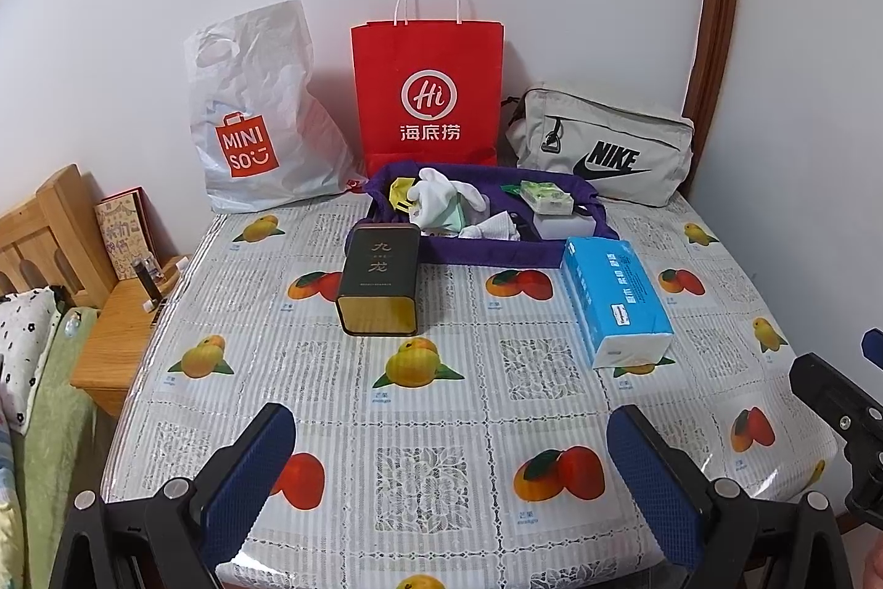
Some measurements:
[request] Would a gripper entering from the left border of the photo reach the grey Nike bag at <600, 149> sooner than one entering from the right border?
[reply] no
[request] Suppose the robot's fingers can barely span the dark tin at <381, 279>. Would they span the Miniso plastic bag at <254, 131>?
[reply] no
